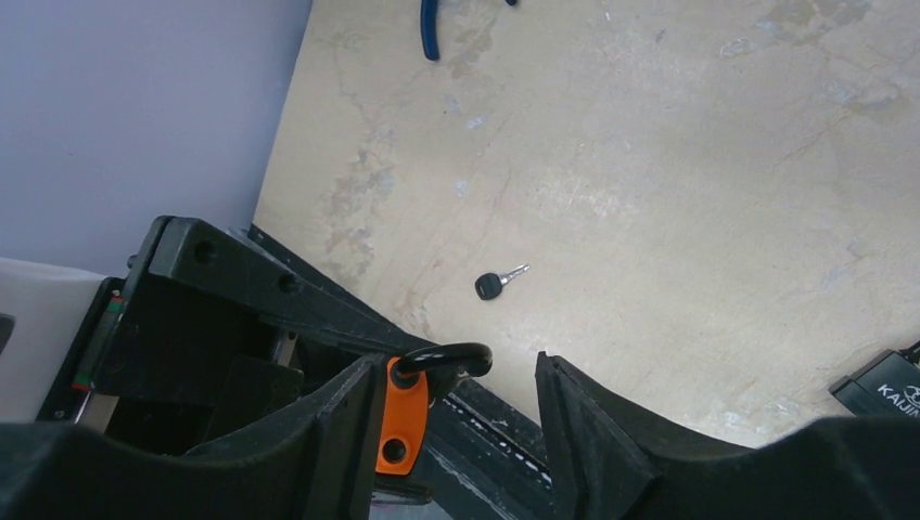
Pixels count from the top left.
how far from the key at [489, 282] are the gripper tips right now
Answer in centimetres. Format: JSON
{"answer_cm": 33.9}

